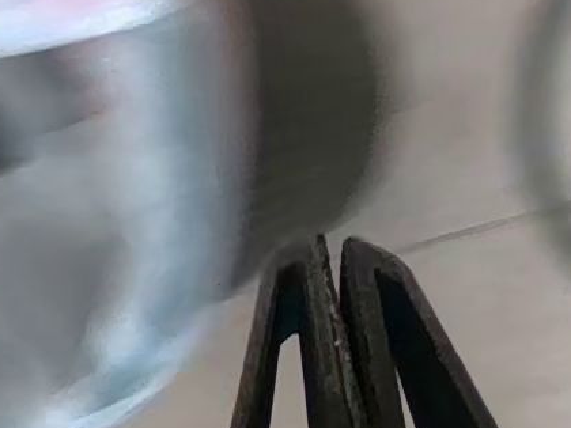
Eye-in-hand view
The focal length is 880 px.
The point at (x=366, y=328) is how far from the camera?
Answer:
around 4.0 inches
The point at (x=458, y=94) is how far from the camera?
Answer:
around 18.7 inches
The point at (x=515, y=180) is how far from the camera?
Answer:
around 18.6 inches
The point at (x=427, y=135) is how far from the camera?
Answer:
around 19.2 inches
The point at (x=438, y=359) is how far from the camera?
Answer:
around 4.0 inches
